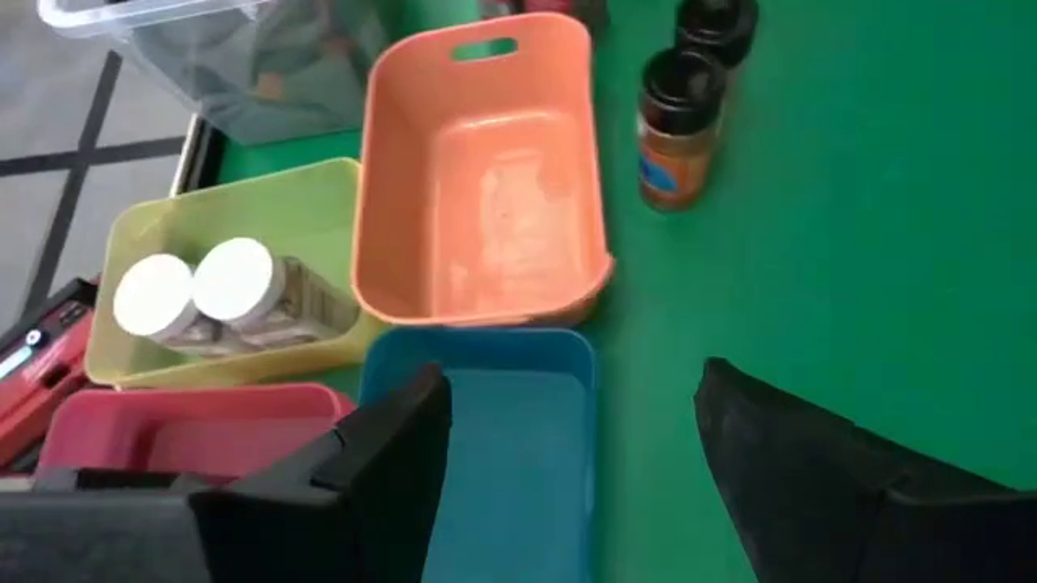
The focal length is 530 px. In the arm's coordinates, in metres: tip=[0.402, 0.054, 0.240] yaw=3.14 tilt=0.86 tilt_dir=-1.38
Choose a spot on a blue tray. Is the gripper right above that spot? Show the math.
Blue tray: at (503, 438)
Where the gripper would land: (628, 508)
Gap right in the image ~ -0.074 m
Gap up in the image ~ 0.043 m
Image right, in the arm's axes = (cos(yaw), sin(yaw)) = (cos(3.14), sin(3.14)) = (-1.000, 0.002)
Image up, in the arm's axes = (-sin(yaw), cos(yaw)) = (-0.002, -1.000)
Move = gap right * image right + gap up * image up = -0.074 * (-1.000, 0.002) + 0.043 * (-0.002, -1.000) = (0.074, -0.043) m
Target = tip + move = (0.402, 0.054) + (0.074, -0.043) = (0.476, 0.011) m
Distance to move = sqrt(0.074**2 + (-0.043)**2) = 0.086 m
Lined up (within 0.02 m)? 0.086 >= 0.02, so no
